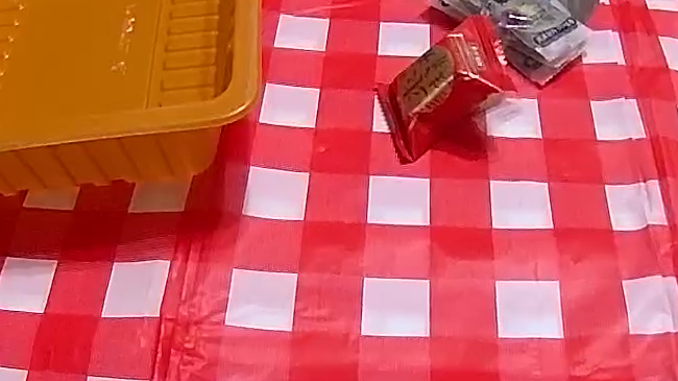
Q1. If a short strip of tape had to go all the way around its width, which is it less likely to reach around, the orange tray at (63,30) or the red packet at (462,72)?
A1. the orange tray

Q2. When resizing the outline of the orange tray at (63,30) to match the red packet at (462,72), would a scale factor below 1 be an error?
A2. no

